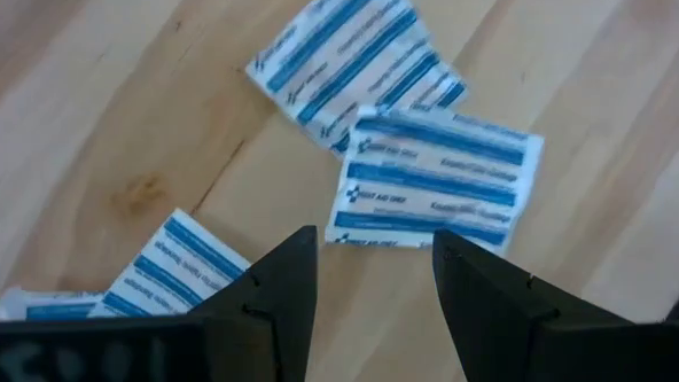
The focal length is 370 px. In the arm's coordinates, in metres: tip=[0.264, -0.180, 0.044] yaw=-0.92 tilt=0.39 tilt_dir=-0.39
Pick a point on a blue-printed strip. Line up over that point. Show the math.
Blue-printed strip: pixel (395, 176)
Going straight down, the gripper lands at: (345, 218)
Gap right in the image ≈ 0.020 m
Gap up in the image ≈ 0.015 m
Image right, in the arm's axes = (cos(yaw), sin(yaw)) = (cos(-0.92), sin(-0.92)) = (0.606, -0.796)
Image up, in the arm's axes = (-sin(yaw), cos(yaw)) = (0.796, 0.606)
Move = gap right × image right + gap up × image up = 0.020 × (0.606, -0.796) + 0.015 × (0.796, 0.606) = (0.024, -0.007) m
New position = tip + move = (0.264, -0.180) + (0.024, -0.007) = (0.288, -0.187) m
Length of the move = √(0.024² + (-0.007)²) = 0.025 m
Lined up before the move (within 0.02 m)? 0.025 ≥ 0.02, so no
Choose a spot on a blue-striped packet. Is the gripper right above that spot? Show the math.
Blue-striped packet: pixel (351, 56)
Going straight down, the gripper lands at: (345, 218)
Gap right in the image ≈ 0.003 m
Gap up in the image ≈ 0.058 m
Image right, in the arm's axes = (cos(yaw), sin(yaw)) = (cos(-0.92), sin(-0.92)) = (0.606, -0.796)
Image up, in the arm's axes = (-sin(yaw), cos(yaw)) = (0.796, 0.606)
Move = gap right × image right + gap up × image up = 0.003 × (0.606, -0.796) + 0.058 × (0.796, 0.606) = (0.048, 0.033) m
New position = tip + move = (0.264, -0.180) + (0.048, 0.033) = (0.312, -0.147) m
Length of the move = √(0.048² + 0.033²) = 0.058 m
Lined up (within 0.02 m)? 0.058 ≥ 0.02, so no
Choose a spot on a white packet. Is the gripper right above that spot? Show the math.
White packet: pixel (438, 170)
Going straight down, the gripper lands at: (345, 218)
Gap right in the image ≈ 0.039 m
Gap up in the image ≈ 0.017 m
Image right, in the arm's axes = (cos(yaw), sin(yaw)) = (cos(-0.92), sin(-0.92)) = (0.606, -0.796)
Image up, in the arm's axes = (-sin(yaw), cos(yaw)) = (0.796, 0.606)
Move = gap right × image right + gap up × image up = 0.039 × (0.606, -0.796) + 0.017 × (0.796, 0.606) = (0.037, -0.021) m
New position = tip + move = (0.264, -0.180) + (0.037, -0.021) = (0.301, -0.201) m
Length of the move = √(0.037² + (-0.021)²) = 0.043 m
Lined up (within 0.02 m)? 0.043 ≥ 0.02, so no
